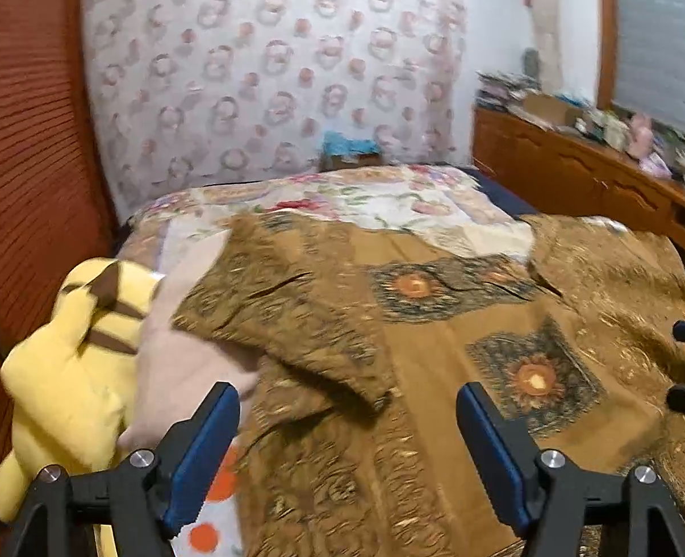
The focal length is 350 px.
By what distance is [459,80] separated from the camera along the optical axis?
1896 millimetres

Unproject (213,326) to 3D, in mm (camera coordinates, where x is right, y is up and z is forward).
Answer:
(-95, -34, 246)

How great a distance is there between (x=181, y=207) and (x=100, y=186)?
0.312 meters

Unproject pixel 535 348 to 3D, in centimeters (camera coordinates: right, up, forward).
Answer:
(15.5, -5.4, 24.8)

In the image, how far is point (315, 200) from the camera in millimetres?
1143

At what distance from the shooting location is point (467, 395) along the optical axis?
0.325ft

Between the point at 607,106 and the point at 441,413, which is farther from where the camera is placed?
the point at 607,106

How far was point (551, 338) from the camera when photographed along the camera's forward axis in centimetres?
25.3

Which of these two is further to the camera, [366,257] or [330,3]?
[330,3]

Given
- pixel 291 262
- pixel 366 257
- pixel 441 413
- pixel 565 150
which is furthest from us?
pixel 565 150

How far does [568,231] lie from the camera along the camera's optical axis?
16.41 inches

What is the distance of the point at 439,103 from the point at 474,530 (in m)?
2.227

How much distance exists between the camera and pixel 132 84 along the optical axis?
4.840ft

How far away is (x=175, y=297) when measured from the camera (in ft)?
0.913

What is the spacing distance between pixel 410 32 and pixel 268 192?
137.9cm

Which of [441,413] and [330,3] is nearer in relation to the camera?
[441,413]

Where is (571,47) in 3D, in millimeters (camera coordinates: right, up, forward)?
(1350, 1416, 1425)

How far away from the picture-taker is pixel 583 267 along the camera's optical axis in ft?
1.078

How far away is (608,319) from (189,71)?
2039 millimetres

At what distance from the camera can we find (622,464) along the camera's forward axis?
0.148 meters

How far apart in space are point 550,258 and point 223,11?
6.431 feet

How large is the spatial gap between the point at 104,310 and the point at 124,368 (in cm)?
9.0

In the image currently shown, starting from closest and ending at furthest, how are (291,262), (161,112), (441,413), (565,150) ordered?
1. (441,413)
2. (291,262)
3. (565,150)
4. (161,112)
